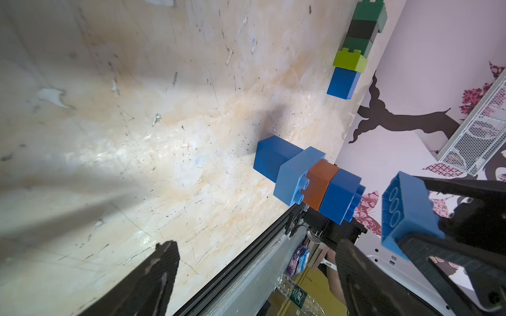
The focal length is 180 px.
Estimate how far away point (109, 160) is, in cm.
8.4
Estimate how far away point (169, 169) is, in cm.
11.2
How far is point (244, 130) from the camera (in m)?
0.16
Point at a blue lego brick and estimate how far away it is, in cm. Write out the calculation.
Pixel: (292, 181)
Edge pixels: (280, 166), (309, 180)
Span in pixels = sqrt((309 - 280)**2 + (180 - 166)**2) = 32 px
True span ~ 2.6 cm
Distance from the camera = focal length * true span / span in pixels = 180 * 2.6 / 32 = 14.6 cm
